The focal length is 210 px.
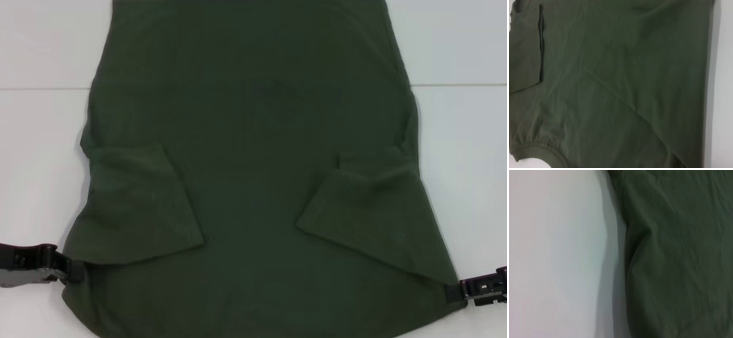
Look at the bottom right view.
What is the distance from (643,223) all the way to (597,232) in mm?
48

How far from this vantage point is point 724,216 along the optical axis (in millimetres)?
390

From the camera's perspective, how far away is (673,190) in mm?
303

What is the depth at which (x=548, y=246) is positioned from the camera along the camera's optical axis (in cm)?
17.0

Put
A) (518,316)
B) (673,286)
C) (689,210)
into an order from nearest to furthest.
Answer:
(518,316) → (673,286) → (689,210)

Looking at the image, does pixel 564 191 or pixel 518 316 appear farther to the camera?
pixel 564 191

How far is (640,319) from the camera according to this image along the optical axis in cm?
19.4

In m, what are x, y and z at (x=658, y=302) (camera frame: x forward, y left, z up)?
(0.216, -0.040, -0.048)

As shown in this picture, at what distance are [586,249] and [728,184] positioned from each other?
15.29 inches

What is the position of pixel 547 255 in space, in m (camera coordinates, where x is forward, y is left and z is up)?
(0.167, 0.055, 0.000)

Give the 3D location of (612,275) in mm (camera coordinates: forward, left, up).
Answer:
(200, 6, -19)

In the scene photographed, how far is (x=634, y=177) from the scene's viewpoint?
239 millimetres

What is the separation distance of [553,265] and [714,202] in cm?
32.1

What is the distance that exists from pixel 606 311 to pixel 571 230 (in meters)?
0.078

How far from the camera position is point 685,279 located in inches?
10.37

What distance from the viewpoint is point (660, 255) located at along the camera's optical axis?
0.236 m

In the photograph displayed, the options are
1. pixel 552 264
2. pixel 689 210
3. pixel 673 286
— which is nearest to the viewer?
pixel 552 264

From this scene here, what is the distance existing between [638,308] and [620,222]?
0.090m

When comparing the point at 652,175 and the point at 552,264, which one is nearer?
the point at 552,264

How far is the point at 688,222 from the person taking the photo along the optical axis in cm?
30.4

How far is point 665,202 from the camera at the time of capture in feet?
0.897

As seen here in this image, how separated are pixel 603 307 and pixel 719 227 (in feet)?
0.890

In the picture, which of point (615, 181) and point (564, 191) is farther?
point (615, 181)
